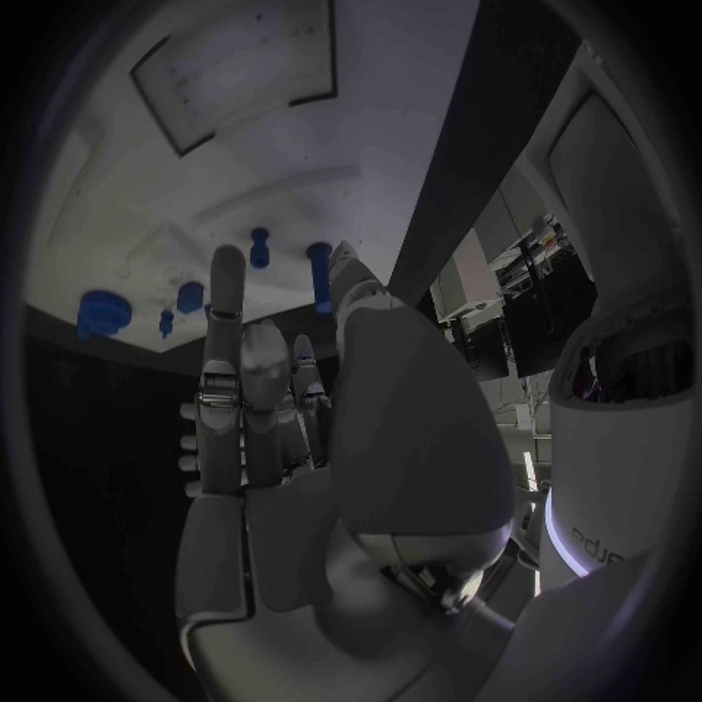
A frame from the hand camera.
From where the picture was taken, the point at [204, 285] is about 146 millimetres away.
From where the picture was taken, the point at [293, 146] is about 79 millimetres away.
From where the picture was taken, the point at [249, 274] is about 157 millimetres away.
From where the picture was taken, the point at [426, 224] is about 163 millimetres away.
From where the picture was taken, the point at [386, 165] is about 101 millimetres away.
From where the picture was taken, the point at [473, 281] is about 1254 millimetres away.
